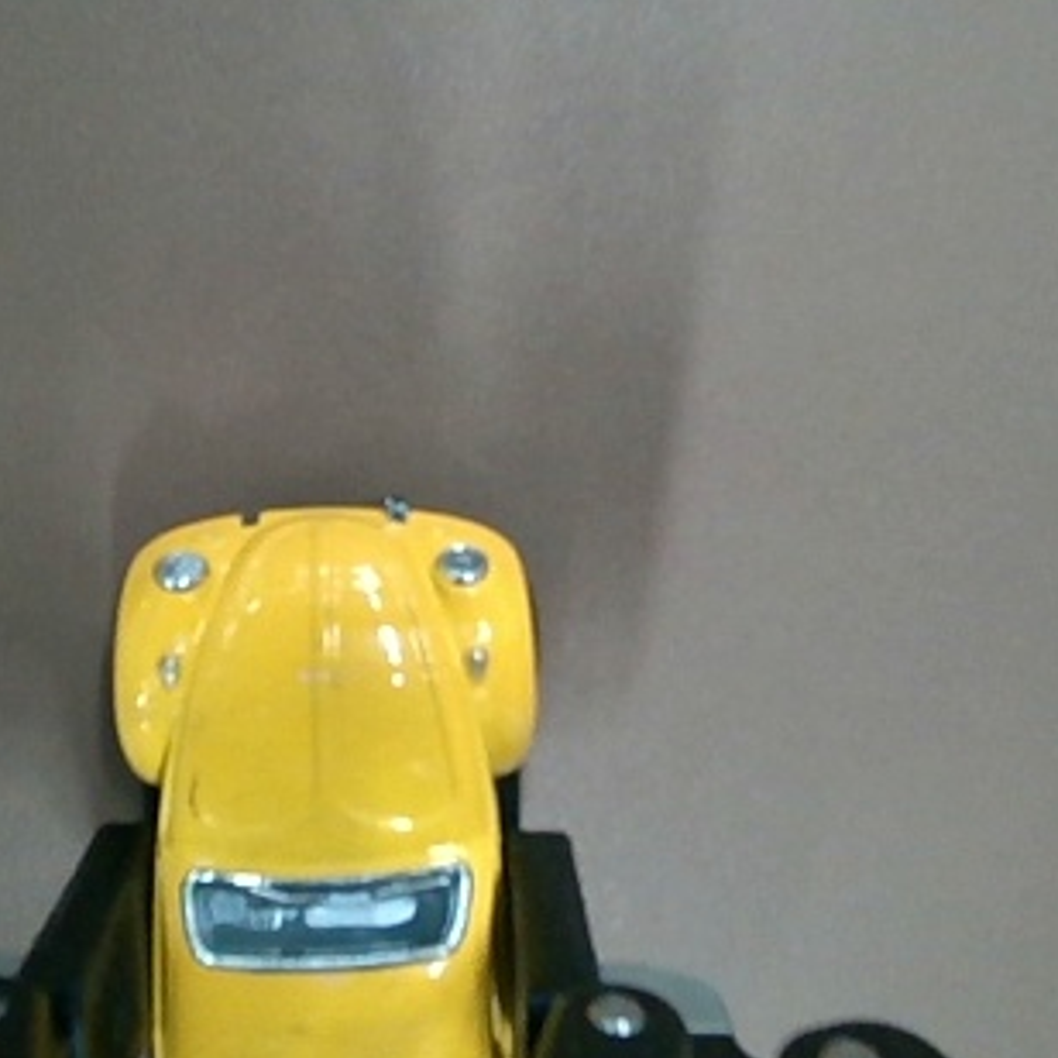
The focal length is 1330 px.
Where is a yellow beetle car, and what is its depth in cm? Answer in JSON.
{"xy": [324, 664], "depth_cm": 14.2}
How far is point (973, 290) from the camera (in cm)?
16.5
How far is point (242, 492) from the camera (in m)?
0.160
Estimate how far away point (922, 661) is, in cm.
17.2
